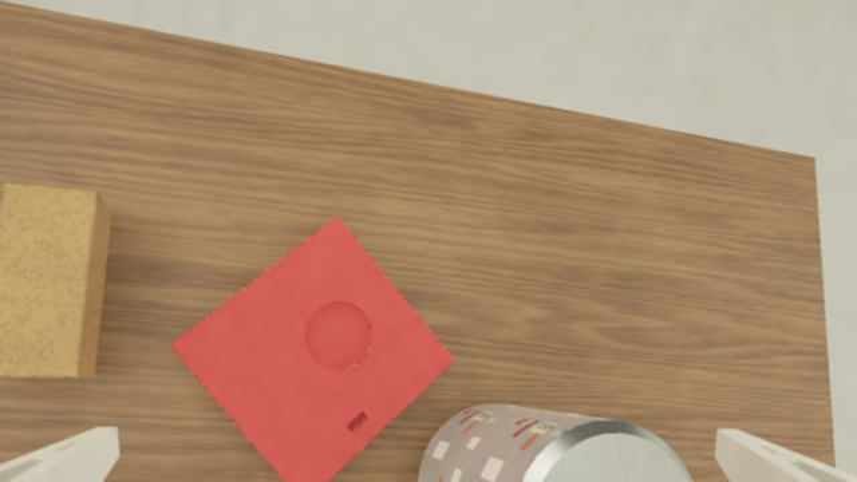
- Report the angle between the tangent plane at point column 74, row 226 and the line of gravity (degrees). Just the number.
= 90
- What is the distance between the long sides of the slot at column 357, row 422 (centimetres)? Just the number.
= 0.5
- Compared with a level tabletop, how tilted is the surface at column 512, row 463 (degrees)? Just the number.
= 90
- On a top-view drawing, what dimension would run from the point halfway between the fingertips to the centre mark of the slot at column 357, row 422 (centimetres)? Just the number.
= 2.7
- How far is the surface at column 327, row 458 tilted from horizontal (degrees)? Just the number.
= 0
